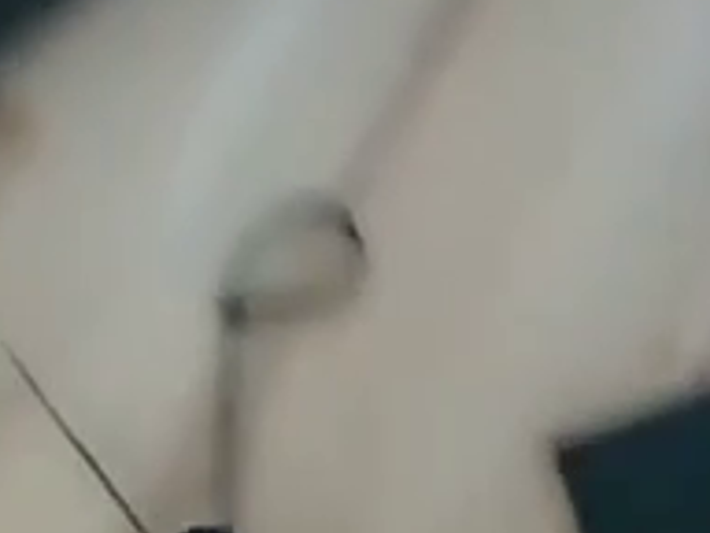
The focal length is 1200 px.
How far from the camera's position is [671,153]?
0.327 metres

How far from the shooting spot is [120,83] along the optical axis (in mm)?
315

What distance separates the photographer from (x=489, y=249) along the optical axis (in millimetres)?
315

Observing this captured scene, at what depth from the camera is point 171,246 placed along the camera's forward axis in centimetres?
30.6

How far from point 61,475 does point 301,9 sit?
0.137 m

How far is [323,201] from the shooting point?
313 mm

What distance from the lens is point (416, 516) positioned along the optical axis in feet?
0.975

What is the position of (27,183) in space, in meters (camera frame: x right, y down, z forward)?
(-0.084, -0.021, 0.306)

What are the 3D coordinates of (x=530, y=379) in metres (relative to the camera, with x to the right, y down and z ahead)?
(0.044, 0.029, 0.309)

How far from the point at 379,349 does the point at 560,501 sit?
0.060 m

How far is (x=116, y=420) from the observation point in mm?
294

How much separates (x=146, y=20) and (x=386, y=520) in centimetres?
14.4

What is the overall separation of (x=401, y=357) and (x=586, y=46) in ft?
0.324

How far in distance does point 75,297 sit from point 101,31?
7.2 centimetres

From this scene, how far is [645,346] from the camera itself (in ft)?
1.031

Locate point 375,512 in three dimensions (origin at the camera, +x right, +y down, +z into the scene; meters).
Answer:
(0.005, 0.062, 0.296)

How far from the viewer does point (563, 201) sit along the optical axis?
0.321 meters
